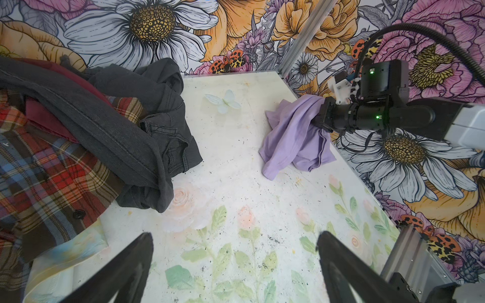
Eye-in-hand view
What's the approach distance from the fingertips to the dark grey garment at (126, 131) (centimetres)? Approximately 16.8 centimetres.
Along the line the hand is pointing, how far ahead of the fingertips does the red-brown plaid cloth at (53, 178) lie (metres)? Around 0.117 metres forward.
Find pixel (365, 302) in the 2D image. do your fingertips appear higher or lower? In the 2D image, the fingertips appear higher than pixel (365, 302).
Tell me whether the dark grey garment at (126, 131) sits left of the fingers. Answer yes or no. Yes.
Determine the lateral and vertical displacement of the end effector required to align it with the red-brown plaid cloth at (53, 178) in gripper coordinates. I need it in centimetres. In the end effector's frame, pointing the fingers straight at the red-brown plaid cloth at (53, 178) calls for a shift of 23.1 centimetres to the left and 4.4 centimetres down.
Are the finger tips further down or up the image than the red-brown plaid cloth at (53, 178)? In the image, the finger tips appear further down.
